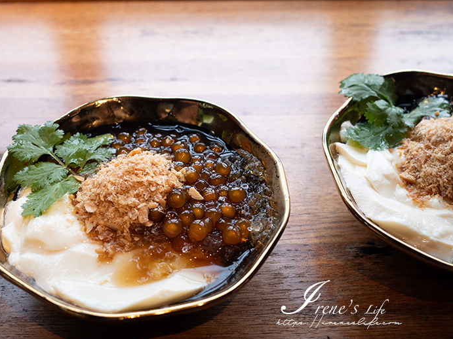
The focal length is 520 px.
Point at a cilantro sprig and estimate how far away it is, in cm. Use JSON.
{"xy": [384, 110], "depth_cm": 29.4}
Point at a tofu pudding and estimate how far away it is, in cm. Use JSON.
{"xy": [144, 222], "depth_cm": 24.1}
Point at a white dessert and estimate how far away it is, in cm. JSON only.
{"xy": [81, 264], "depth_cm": 23.2}
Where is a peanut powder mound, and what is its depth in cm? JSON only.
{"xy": [451, 158], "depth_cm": 26.4}
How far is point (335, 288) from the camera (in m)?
0.257
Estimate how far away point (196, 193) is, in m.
0.253
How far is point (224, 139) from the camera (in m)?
0.289
